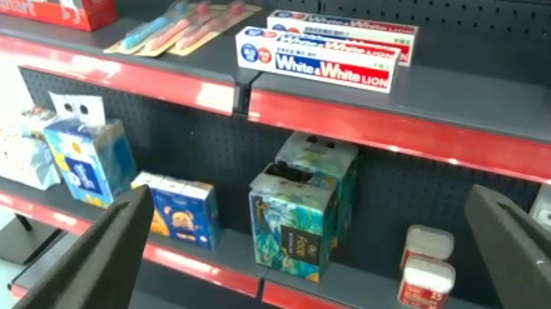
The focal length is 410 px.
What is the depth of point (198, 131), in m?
0.902
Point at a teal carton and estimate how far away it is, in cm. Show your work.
Position in the image: (90, 150)
Edges: (61, 170), (129, 148)
Span in pixels = sqrt((129 - 61)^2 + (170 - 148)^2) = 71 px
Physical span ≈ 14.5 cm
Distance from the camera = focal length * physical span / span in pixels = 410 * 14.5 / 71 = 83.7 cm
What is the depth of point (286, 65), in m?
0.524
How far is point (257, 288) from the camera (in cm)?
77.2
